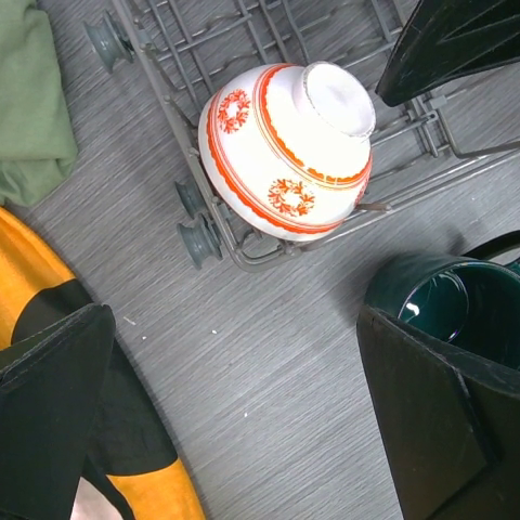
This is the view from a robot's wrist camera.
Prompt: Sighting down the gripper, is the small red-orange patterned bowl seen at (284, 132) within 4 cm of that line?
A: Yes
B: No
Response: A

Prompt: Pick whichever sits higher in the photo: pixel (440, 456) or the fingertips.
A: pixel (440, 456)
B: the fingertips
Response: B

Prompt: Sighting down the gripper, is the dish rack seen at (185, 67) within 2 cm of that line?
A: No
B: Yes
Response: A

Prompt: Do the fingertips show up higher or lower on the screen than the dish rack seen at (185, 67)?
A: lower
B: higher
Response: A

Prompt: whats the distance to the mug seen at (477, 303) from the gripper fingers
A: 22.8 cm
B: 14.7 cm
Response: A

